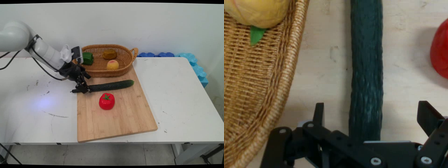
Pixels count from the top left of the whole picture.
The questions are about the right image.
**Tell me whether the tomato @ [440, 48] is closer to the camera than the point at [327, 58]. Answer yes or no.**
yes

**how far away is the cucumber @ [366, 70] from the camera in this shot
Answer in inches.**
Its depth is about 8.8 inches.

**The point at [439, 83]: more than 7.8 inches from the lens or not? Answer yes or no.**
yes

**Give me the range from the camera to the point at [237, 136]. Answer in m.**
Approximately 0.239 metres.

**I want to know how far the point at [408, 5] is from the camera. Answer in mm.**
Roughly 275 millimetres.

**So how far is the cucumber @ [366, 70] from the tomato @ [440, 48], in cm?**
Approximately 7.8 centimetres.

